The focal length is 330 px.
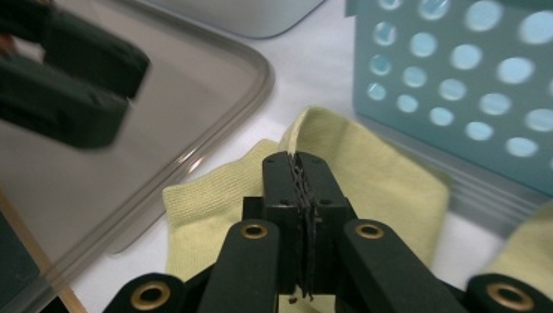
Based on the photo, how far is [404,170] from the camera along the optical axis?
0.418 feet

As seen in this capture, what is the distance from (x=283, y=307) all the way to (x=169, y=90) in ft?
0.494

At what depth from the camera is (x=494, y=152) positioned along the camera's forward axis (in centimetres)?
13.6

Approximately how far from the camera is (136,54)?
0.435 ft

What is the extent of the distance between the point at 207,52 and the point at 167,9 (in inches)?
3.08

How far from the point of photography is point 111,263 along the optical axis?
0.456 ft

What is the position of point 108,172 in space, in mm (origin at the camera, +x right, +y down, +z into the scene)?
(-91, 8, 170)

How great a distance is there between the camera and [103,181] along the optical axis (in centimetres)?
16.7

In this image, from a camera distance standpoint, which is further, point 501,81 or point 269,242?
point 501,81

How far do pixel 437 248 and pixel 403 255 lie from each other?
69 millimetres

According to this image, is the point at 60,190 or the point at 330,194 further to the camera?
the point at 60,190

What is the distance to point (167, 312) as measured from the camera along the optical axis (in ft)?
0.161

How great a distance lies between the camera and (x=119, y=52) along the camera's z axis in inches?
5.09

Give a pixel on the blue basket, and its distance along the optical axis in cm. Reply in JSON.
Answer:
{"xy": [470, 91], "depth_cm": 12.3}

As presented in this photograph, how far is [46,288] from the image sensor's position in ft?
0.440

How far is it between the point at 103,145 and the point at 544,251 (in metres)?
0.157

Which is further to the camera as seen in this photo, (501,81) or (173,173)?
(173,173)

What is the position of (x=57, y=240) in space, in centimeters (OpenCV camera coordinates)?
(-10.4, 4.0, 14.8)
